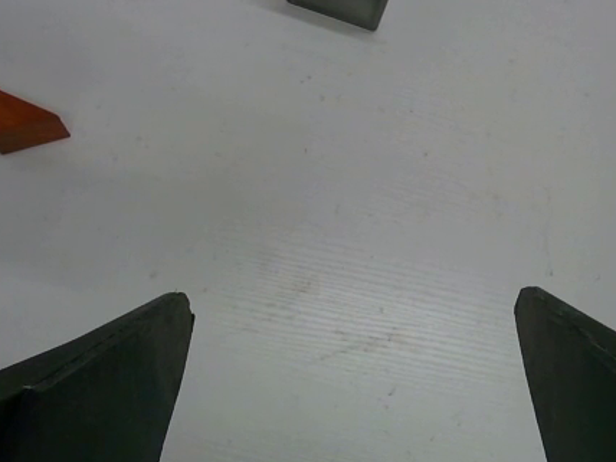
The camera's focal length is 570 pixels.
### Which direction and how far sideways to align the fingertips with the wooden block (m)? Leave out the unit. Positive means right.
-0.205

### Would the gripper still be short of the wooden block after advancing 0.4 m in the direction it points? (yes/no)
no

